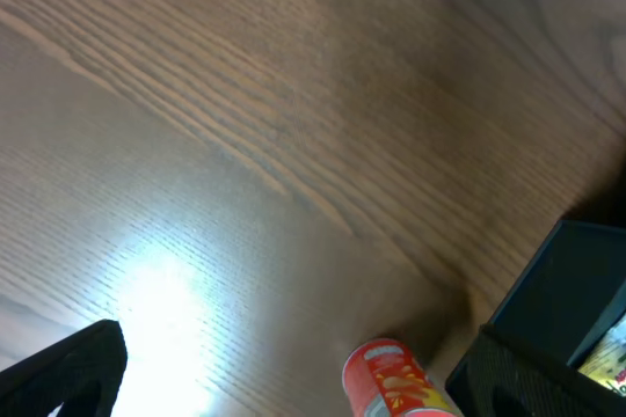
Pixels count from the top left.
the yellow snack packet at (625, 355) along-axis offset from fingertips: 16 cm.
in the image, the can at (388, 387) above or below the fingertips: Below.
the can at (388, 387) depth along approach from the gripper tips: 11 cm.
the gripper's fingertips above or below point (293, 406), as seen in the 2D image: Above.
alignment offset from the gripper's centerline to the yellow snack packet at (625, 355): 28 cm to the right, 18 cm down.
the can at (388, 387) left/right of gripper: Right.
